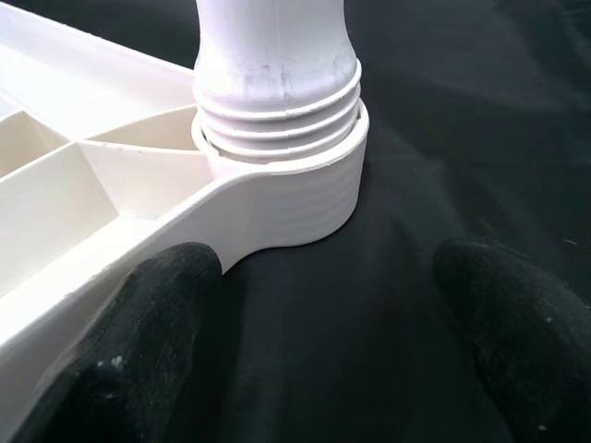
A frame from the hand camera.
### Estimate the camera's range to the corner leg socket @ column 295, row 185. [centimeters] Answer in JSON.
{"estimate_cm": 10.7}

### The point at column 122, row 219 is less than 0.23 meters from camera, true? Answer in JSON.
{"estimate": true}

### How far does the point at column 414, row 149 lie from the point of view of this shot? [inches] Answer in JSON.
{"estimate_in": 6.5}

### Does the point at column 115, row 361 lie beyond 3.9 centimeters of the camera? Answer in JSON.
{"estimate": true}

